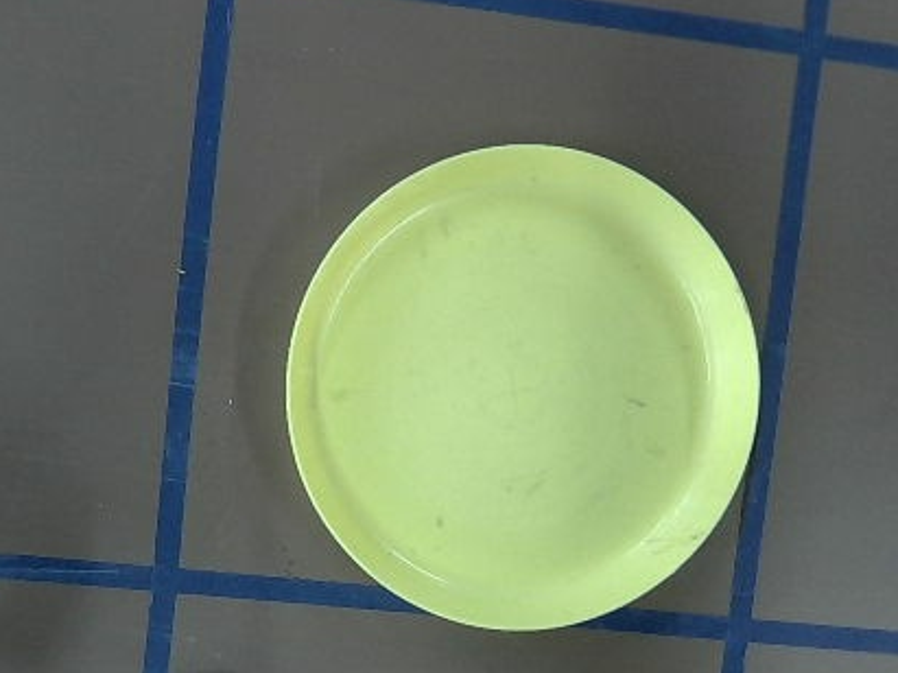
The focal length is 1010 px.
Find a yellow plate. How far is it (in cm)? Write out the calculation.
Location: (523, 368)
Endpoints: (522, 145), (522, 628)
Size in pixels = 628 - 145 = 483 px
Physical size ≈ 18.5 cm
Distance from the camera = focal length * physical size / size in pixels = 1010 * 18.5 / 483 = 38.7 cm
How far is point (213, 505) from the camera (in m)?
0.396
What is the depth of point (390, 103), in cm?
38.9
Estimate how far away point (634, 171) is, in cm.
39.9
